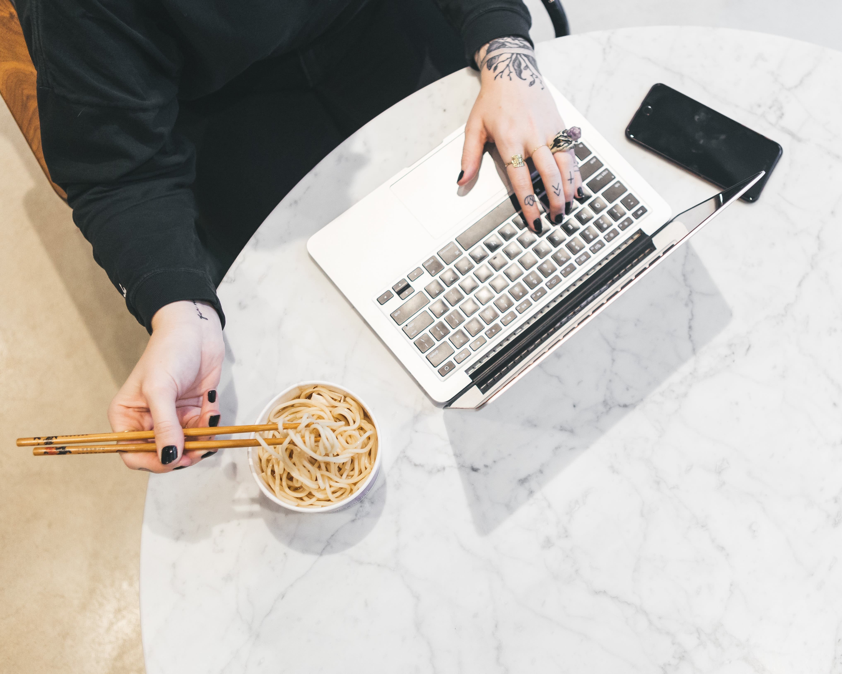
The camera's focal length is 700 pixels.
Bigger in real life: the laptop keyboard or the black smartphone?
Going by longest dimension, the larger of the laptop keyboard and the black smartphone is the laptop keyboard.
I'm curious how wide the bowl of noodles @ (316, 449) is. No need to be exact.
The bowl of noodles @ (316, 449) is roughly 12 centimetres across.
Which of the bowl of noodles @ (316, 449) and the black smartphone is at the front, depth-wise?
The nearer to the camera, of the bowl of noodles @ (316, 449) and the black smartphone, is the bowl of noodles.
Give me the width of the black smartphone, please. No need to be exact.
The breadth of the black smartphone is about 7 centimetres.
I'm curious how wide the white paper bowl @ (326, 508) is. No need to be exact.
Measured across, the white paper bowl @ (326, 508) comes to 12 centimetres.
